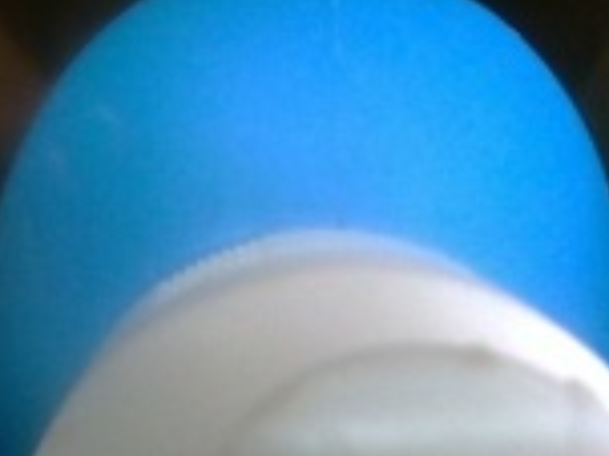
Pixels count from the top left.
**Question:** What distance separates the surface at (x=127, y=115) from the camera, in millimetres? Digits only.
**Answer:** 74

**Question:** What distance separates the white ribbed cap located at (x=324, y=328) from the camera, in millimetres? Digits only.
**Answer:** 59

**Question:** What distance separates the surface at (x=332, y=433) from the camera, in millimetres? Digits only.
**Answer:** 56

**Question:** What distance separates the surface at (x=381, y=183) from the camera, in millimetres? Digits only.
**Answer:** 74

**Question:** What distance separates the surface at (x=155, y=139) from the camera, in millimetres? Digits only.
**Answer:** 73

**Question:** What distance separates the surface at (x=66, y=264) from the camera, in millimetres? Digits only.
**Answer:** 73

